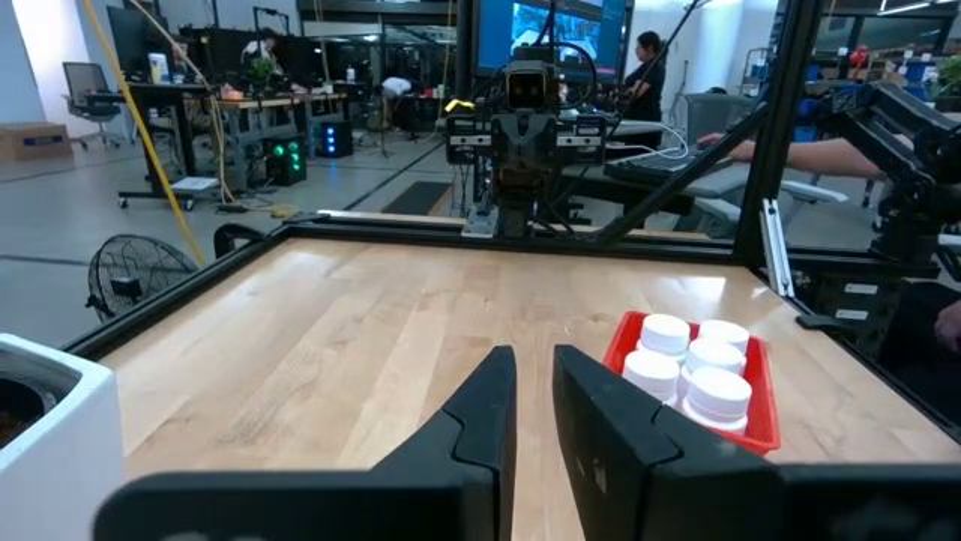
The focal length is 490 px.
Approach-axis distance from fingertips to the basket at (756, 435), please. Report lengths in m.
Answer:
0.143
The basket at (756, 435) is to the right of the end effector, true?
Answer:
yes
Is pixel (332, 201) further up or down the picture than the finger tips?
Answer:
up
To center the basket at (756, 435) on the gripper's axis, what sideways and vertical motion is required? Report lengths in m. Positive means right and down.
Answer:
[0.152, 0.133]
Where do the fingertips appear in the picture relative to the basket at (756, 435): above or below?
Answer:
above
